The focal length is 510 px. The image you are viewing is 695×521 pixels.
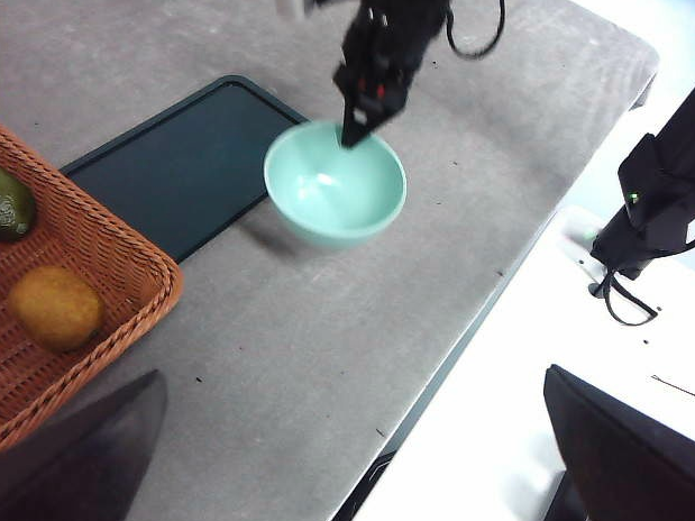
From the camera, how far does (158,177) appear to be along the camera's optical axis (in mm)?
538

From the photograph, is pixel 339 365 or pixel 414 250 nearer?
pixel 339 365

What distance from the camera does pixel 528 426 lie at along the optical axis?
450 mm

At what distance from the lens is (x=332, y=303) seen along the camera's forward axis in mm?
489

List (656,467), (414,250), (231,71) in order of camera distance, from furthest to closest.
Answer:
(231,71)
(414,250)
(656,467)

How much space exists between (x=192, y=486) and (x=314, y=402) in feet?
0.36

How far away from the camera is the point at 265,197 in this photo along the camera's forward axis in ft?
1.80

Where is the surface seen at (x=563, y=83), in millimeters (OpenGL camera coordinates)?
(320, 263, -753)

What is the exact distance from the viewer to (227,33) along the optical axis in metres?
0.70

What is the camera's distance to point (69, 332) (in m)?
0.39

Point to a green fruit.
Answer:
[9,203]

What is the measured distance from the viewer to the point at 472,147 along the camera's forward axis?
64.5cm

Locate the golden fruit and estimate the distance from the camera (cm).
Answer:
[55, 308], 38.9 cm

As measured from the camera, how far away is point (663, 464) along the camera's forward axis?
79 millimetres

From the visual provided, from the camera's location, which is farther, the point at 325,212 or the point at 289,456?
the point at 325,212

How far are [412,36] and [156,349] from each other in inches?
13.09

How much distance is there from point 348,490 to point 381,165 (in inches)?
11.59

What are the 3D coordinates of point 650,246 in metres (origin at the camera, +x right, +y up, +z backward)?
(0.293, 0.014, -0.490)

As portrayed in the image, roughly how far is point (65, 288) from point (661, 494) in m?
0.42
